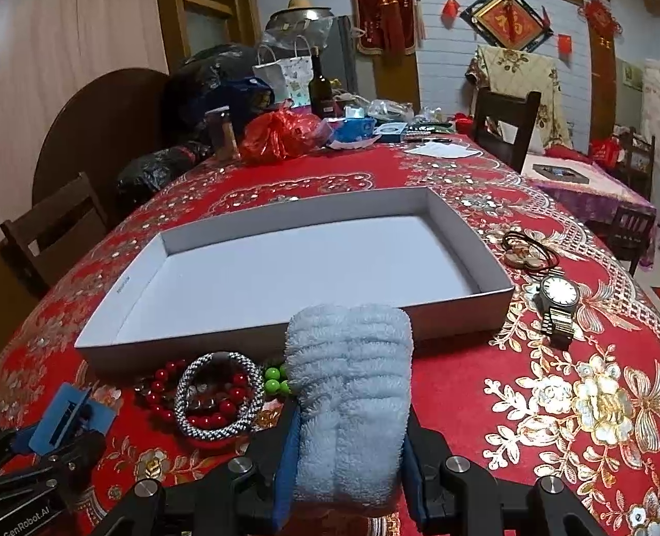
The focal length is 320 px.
1. Can you tell how far the spot at pixel x=583, y=156 is from the camera? Round it. Say it as you would aloud.
two hundred centimetres
2. Can you tell how far the spot at pixel x=205, y=534 is from the camera? Round it. Say it as you would aloud.
four centimetres
3. Can you tell how far the spot at pixel x=390, y=359 is from the camera? Round it. Say it as you would aloud.
ten centimetres
4. Can you tell how far the spot at pixel x=455, y=185 is from the camera? Round it. Say it as you would aloud.
forty-six centimetres
5. Can you tell how far the spot at pixel x=219, y=138 is from the camera? Round it. Say it as you would aloud.
eighty-seven centimetres
